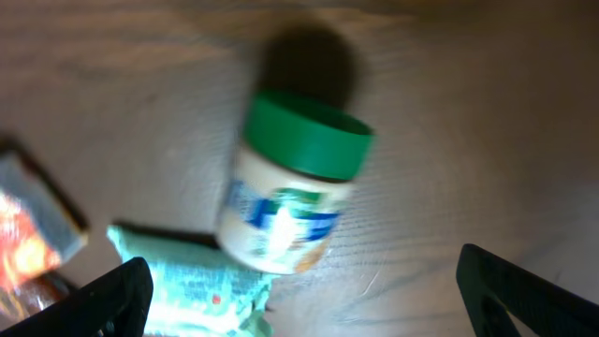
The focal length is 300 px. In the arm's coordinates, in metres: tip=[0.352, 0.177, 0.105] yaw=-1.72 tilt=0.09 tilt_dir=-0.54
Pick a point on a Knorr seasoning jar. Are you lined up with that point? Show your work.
Knorr seasoning jar: at (306, 141)
Where the gripper would land: (293, 215)
Error right in the image ≈ 0.005 m
Error up in the image ≈ 0.032 m
Image right, in the arm's axes = (cos(yaw), sin(yaw)) = (cos(-1.72), sin(-1.72)) = (-0.149, -0.989)
Image up, in the arm's axes = (-sin(yaw), cos(yaw)) = (0.989, -0.149)
Move = error right × image right + error up × image up = 0.005 × (-0.149, -0.989) + 0.032 × (0.989, -0.149) = (0.031, -0.010) m
Target = tip + move = (0.352, 0.177) + (0.031, -0.010) = (0.383, 0.167) m
Length of the move = √(0.031² + (-0.010)²) = 0.033 m
Lined up (within 0.02 m)? 0.033 ≥ 0.02, so no
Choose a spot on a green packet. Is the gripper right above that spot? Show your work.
Green packet: at (211, 293)
Where the gripper would land: (293, 215)
Error right in the image ≈ -0.054 m
Error up in the image ≈ -0.082 m
Image right, in the arm's axes = (cos(yaw), sin(yaw)) = (cos(-1.72), sin(-1.72)) = (-0.149, -0.989)
Image up, in the arm's axes = (-sin(yaw), cos(yaw)) = (0.989, -0.149)
Move = error right × image right + error up × image up = -0.054 × (-0.149, -0.989) + (-0.082) × (0.989, -0.149) = (-0.073, 0.066) m
Target = tip + move = (0.352, 0.177) + (-0.073, 0.066) = (0.279, 0.243) m
Length of the move = √((-0.073)² + 0.066²) = 0.098 m
Lined up (within 0.02 m)? 0.098 ≥ 0.02, so no
